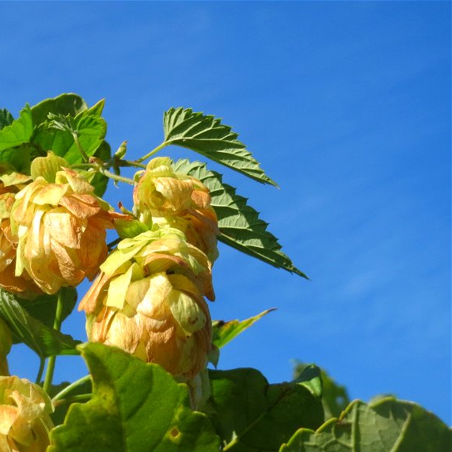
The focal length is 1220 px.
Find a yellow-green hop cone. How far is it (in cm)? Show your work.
Position in the image: (156, 305)
Opposite edges: (126, 239), (199, 405)
Apparent size = sqrt((199 - 126)**2 + (405 - 239)**2) = 181 px
Real size ~ 3.7 cm
Depth = focal length * real size / apparent size = 1220 * 3.7 / 181 = 24.9 cm
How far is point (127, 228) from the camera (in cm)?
26.4
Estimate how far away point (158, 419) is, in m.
0.23
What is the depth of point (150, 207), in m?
0.27
